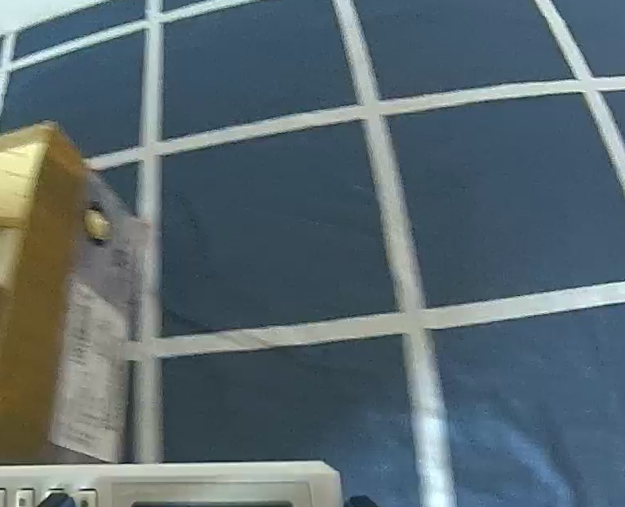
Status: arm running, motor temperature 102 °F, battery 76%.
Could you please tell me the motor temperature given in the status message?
102 °F
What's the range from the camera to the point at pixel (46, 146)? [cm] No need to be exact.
29 centimetres
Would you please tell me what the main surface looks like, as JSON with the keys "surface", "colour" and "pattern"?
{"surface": "fabric", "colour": "dark blue", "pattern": "white grid lines"}
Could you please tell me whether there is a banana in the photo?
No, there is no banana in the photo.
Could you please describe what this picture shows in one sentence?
A dark blue fabric with a grid of white lines fills most of the view, with a brown and grey box-like object at the left and part of a pale device at the bottom edge.
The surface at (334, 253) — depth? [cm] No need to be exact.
36 centimetres
